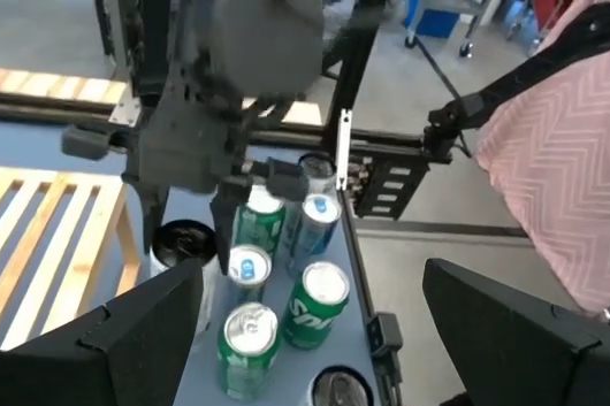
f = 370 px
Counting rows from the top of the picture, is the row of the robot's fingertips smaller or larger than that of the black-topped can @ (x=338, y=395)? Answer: The row number is smaller for the robot's fingertips.
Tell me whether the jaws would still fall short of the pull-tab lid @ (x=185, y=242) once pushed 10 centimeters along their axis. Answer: yes
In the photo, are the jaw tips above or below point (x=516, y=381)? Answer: In the photo, the jaw tips are above point (x=516, y=381).
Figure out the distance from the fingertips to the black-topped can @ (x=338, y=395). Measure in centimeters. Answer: The gap is 25.3 centimeters.
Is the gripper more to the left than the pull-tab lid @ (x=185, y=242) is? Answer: no
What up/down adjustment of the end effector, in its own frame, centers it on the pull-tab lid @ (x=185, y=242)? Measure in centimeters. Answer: Go 7.9 centimeters down.
